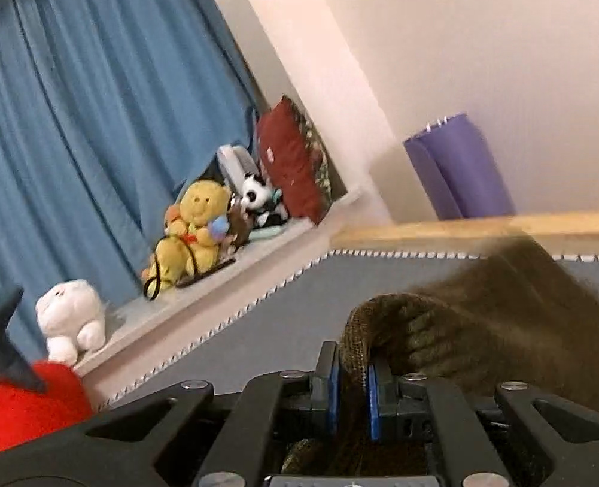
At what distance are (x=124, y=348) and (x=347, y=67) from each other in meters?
1.127

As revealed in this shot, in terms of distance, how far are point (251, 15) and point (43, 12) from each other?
125.8cm

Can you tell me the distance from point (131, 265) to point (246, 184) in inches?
27.39

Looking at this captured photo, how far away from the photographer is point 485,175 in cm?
107.1

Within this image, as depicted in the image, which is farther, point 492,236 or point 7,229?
point 7,229

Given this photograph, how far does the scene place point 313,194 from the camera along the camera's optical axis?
134.5 centimetres

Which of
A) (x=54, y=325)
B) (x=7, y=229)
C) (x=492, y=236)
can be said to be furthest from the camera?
(x=7, y=229)

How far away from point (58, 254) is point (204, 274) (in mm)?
862

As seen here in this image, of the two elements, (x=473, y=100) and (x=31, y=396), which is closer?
(x=31, y=396)

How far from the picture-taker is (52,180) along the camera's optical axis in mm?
1765

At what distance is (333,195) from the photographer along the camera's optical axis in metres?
1.392

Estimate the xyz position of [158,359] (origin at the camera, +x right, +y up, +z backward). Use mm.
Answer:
(-422, -335, -1240)

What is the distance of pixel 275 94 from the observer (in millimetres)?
1476

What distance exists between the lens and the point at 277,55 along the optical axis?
133.8cm

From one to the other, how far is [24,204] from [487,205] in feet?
5.996

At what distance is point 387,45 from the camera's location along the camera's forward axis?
1223 mm

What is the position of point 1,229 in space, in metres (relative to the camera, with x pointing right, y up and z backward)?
(-1.334, 0.066, -1.660)

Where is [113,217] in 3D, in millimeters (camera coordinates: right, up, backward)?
(-815, 113, -1832)

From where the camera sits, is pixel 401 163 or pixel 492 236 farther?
pixel 401 163

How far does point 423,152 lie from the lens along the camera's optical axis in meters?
1.059

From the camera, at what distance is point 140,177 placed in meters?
1.884

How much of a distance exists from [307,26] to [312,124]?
1.168 ft

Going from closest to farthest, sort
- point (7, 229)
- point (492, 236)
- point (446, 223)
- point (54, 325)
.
point (492, 236) → point (446, 223) → point (54, 325) → point (7, 229)
